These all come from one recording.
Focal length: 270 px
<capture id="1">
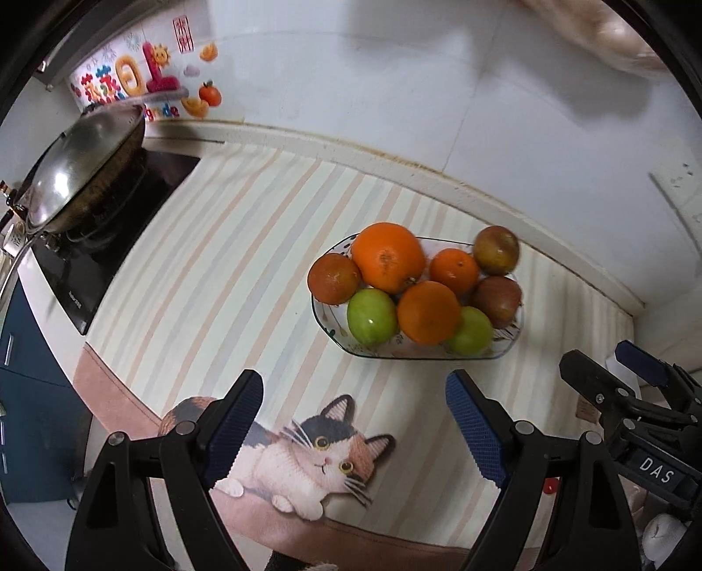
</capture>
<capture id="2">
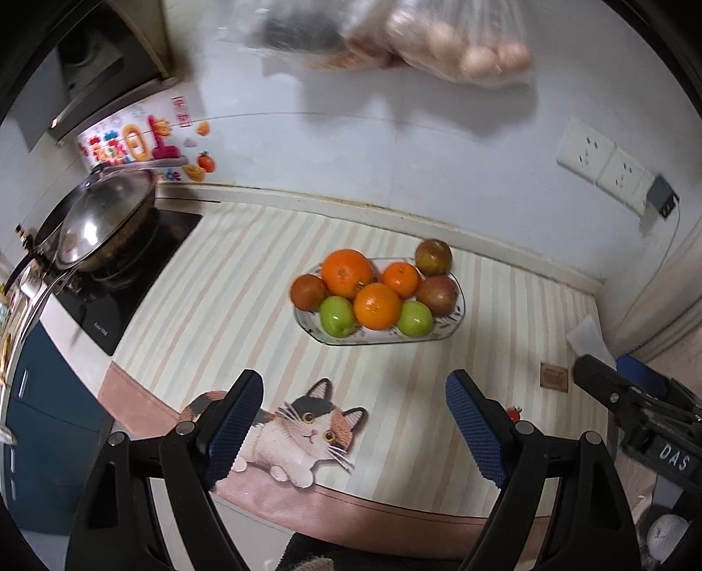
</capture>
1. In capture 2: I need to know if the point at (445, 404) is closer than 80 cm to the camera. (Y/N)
Y
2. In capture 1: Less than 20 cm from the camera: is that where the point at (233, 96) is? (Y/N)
N
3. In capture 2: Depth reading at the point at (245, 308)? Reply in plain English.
I'd say 44 cm.
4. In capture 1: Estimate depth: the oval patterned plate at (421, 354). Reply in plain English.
Depth: 29 cm.
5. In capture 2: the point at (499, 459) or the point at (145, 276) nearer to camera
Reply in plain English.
That would be the point at (499, 459).
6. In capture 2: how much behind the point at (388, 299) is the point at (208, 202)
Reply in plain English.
Just about 24 cm.
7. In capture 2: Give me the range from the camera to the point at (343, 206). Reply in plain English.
That's 53 cm.
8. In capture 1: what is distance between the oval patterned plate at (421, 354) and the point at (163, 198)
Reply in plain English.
Around 50 cm, point to point.
